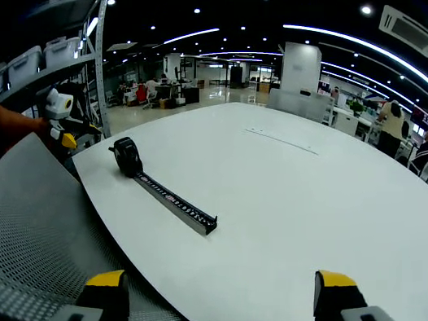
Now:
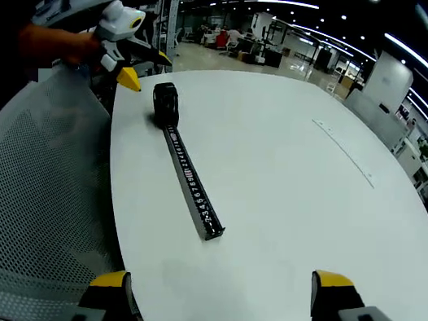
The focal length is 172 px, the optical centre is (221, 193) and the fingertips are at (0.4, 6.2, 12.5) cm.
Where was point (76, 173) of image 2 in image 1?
[72, 230]
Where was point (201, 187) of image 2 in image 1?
[184, 202]
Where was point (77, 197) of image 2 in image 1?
[82, 244]
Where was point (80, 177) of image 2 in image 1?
[76, 232]
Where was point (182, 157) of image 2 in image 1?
[159, 189]
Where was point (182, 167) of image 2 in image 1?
[162, 195]
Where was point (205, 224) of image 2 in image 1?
[200, 222]
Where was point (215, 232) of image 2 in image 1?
[210, 226]
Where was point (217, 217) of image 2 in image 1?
[207, 215]
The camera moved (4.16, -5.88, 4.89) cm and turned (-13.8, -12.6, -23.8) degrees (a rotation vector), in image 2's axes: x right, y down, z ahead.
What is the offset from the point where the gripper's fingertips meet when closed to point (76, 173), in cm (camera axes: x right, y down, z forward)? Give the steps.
Same point in image 1: (72, 230)
Lens distortion: large, but it has little effect on this depth
Without the rotation = (72, 230) rotated by (13.8, 12.6, 23.8) degrees = (132, 139)
Disparity in x = 132 − 76 = 56 px
Pixels from centre = 132 − 221 = -89 px
Depth = (focal length × move right − pixels from centre × move ahead) / disparity = (172 × 4.16 − (-89) × 4.89) / 56 = (715.52 − (-435.21)) / 56 = 1150.73 / 56 = 20.5 cm
Right of the camera ≈ -23.5 cm
Down from the camera ≈ -3.2 cm
From the fingertips = (right, down, depth) − fingertips = (-23.5, -3.2, 20.5) − (0.4, 6.2, 12.5) = (-23.9, -9.4, 8.0) cm
Between the fingers? no
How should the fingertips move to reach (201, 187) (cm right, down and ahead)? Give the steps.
Same point in image 1: (184, 202)
Lens distortion: small
Without the rotation = (184, 202) rotated by (13.8, 12.6, 23.8) degrees = (229, 153)
Disparity in y = 153 − 187 = -34 px
Pixels from centre = 153 − 193 = -40 px
Depth = (focal length × move down − pixels from centre × move ahead) / disparity = (172 × (-5.88) − (-40) × 4.89) / (-34) = (-1011.36 − (-195.6)) / (-34) = -815.76 / (-34) = 24.0 cm
Right of the camera = (x − centre x) × depth / focal length = (201 − 221) × 24.0 / 172 = -2.8 cm
Down from the camera = (y − centre y) × depth / focal length = (187 − 193) × 24.0 / 172 = -0.8 cm
From the fingertips = (right, down, depth) − fingertips = (-2.8, -0.8, 24.0) − (0.4, 6.2, 12.5) = (-3.2, -7.0, 11.5) cm
Between the fingers? no
